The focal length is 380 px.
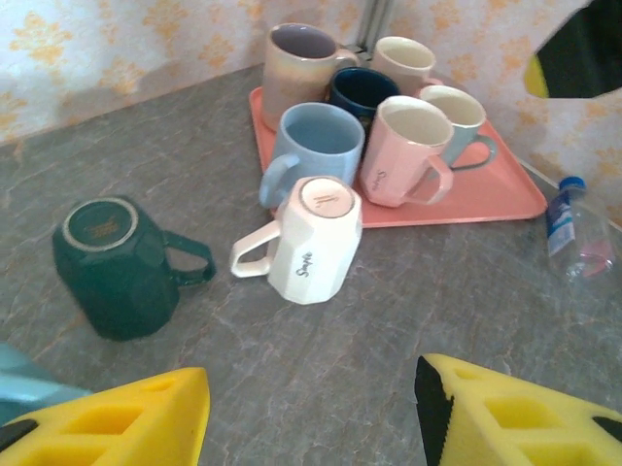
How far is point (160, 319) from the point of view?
330 mm

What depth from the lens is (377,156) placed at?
414 millimetres

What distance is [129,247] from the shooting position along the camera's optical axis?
0.260 meters

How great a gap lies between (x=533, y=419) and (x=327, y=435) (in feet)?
0.901

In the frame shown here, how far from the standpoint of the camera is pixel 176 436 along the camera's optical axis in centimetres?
7.4

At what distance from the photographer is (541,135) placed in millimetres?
629

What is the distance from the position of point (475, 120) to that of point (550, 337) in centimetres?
25.5

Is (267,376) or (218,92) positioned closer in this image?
(267,376)

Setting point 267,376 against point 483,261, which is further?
point 483,261

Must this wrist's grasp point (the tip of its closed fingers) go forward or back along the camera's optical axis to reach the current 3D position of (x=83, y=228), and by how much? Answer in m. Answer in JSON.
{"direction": "forward", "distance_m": 0.166}

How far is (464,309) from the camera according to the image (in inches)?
16.00

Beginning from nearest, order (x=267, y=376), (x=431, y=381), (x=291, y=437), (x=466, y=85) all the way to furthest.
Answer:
(x=431, y=381), (x=291, y=437), (x=267, y=376), (x=466, y=85)

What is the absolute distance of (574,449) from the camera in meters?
0.058

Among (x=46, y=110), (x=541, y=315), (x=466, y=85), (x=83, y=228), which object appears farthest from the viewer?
(x=466, y=85)

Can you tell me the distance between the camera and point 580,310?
17.02 inches

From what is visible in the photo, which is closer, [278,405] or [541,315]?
[278,405]

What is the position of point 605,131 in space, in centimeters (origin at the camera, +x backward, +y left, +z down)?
(-56.0, -44.4, -15.2)

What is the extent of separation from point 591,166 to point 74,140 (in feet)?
2.436

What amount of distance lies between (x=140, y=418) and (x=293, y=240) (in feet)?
0.827

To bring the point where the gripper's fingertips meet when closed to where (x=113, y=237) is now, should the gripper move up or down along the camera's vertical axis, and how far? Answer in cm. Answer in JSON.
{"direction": "up", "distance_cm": 3.2}

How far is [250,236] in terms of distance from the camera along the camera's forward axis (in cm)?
33.9

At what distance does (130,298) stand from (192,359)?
0.082 meters

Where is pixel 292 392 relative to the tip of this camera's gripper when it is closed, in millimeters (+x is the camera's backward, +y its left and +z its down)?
(-232, 13, 101)

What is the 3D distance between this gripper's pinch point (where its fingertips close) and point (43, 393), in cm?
22.4

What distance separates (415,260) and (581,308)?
0.653ft

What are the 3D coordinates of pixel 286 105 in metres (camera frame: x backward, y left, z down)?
(-0.480, 0.025, -0.162)

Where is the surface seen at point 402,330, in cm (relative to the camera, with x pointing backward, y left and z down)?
(-37.9, -9.6, 9.6)
